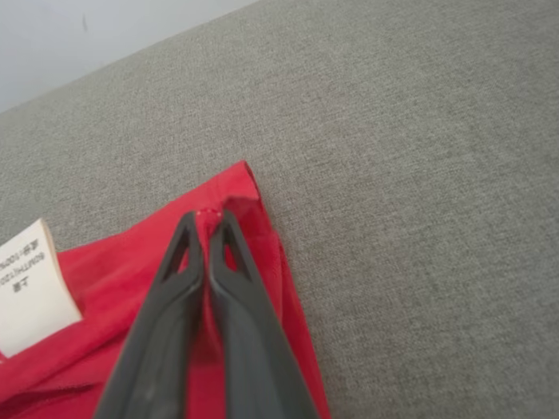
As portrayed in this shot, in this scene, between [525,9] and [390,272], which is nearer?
[390,272]

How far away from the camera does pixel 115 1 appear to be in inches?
17.00

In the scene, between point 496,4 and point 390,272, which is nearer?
point 390,272

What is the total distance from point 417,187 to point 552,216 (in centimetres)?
4.3

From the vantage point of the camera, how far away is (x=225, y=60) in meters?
0.25

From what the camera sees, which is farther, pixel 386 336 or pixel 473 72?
pixel 473 72

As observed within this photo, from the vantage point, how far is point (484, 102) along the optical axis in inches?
7.04

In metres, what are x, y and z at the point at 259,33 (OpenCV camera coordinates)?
(-0.013, -0.120, 0.267)

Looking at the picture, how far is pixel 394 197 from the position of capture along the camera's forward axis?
0.16m

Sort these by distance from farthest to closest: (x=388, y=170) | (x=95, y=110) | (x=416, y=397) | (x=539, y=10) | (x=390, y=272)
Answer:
(x=95, y=110) > (x=539, y=10) > (x=388, y=170) > (x=390, y=272) > (x=416, y=397)

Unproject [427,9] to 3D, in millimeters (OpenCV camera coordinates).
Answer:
(83, -114, 235)

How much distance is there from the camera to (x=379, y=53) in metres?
0.22

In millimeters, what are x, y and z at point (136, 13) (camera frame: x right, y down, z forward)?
(-169, -234, 445)

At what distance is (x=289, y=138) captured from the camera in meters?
0.19

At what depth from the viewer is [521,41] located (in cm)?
19.8

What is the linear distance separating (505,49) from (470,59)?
0.053 feet

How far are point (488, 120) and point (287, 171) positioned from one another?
0.08 m

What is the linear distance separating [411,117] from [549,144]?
0.05 meters

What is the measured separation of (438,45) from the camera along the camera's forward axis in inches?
8.25

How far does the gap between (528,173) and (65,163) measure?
0.773ft

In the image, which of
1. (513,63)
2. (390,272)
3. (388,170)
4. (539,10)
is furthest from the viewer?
(539,10)

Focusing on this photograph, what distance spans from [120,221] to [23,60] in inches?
16.37

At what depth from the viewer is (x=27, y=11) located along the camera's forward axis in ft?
1.37
